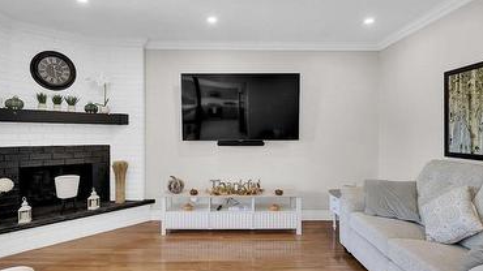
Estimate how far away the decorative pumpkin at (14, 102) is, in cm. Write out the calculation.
Edge pixels: (4, 103), (24, 103)
Real size ≈ 21.1 cm
Apparent size = 24 − 4 = 20 px
Focal length ≈ 290 px
Distance from the camera = focal length × real size ÷ apparent size = 290 × 21.1 ÷ 20 = 305.9 cm
